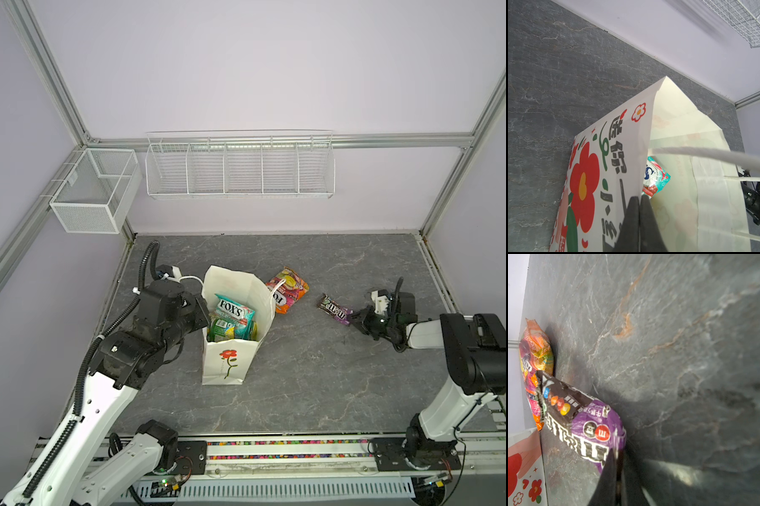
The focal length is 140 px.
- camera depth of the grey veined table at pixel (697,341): 2.4 inches
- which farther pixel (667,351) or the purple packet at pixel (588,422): The purple packet at pixel (588,422)
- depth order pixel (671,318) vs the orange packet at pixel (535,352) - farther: The orange packet at pixel (535,352)
